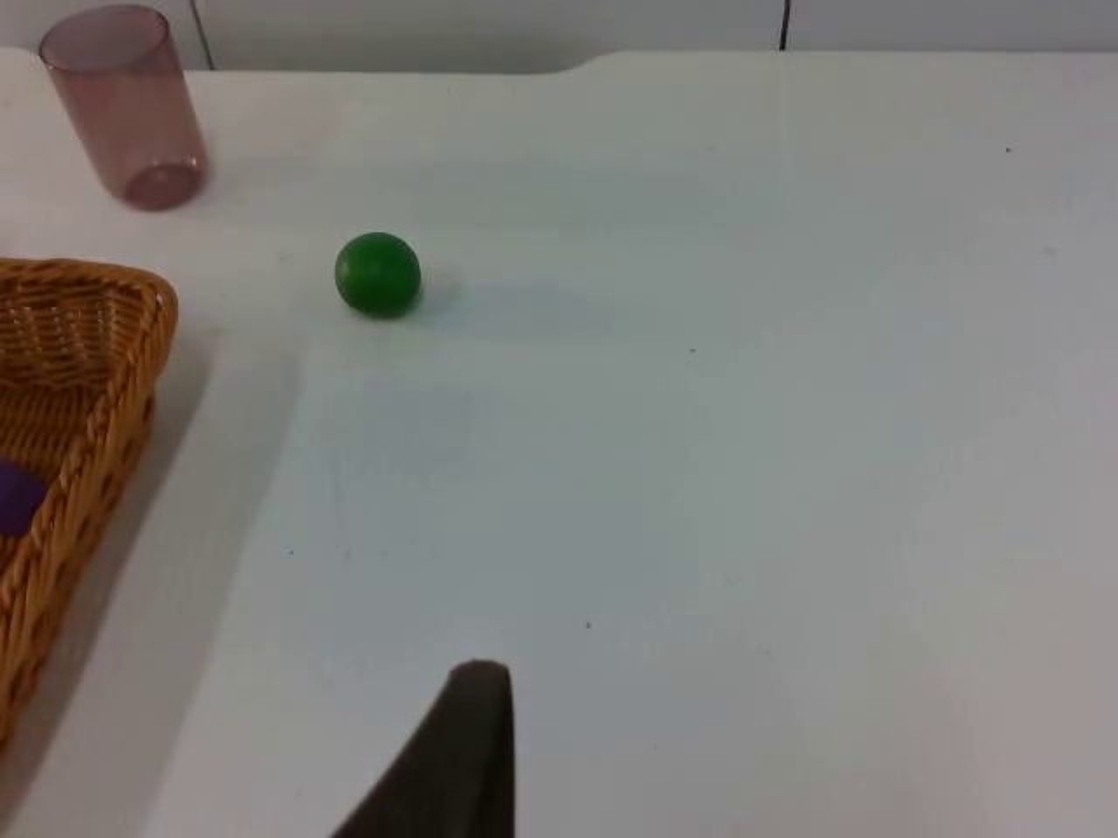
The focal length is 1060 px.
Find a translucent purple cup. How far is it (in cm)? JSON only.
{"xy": [126, 103], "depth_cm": 59.6}
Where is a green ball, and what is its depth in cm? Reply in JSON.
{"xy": [379, 276], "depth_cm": 55.1}
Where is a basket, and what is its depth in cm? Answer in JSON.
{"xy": [89, 350], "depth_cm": 53.4}
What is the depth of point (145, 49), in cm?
61.6
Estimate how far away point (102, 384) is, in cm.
54.2
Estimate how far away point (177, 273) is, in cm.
61.2
